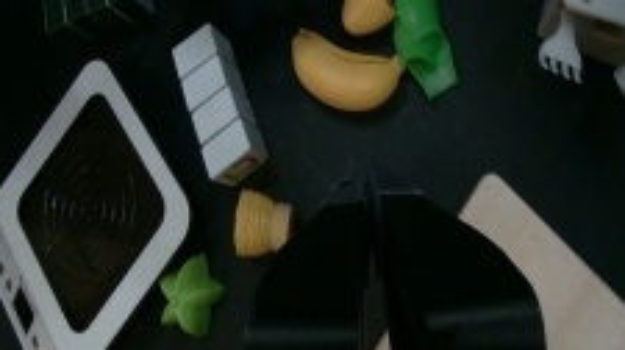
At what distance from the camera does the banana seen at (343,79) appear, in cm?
32.4

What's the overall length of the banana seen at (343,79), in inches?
3.1

